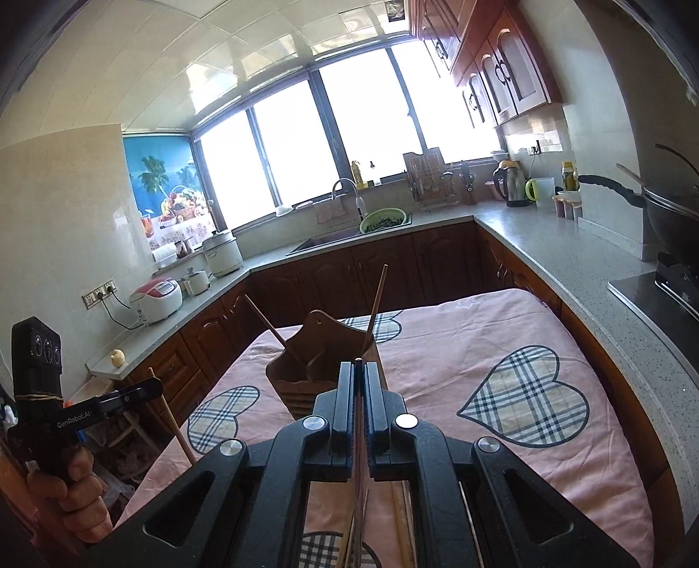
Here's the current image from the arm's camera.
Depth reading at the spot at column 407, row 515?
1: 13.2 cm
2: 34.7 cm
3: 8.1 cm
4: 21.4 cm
4
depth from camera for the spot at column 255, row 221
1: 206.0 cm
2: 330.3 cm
1
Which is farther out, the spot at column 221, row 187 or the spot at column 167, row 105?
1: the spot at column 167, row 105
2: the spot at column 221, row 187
2
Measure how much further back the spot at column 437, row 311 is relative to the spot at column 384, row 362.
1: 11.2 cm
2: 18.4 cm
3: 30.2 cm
1
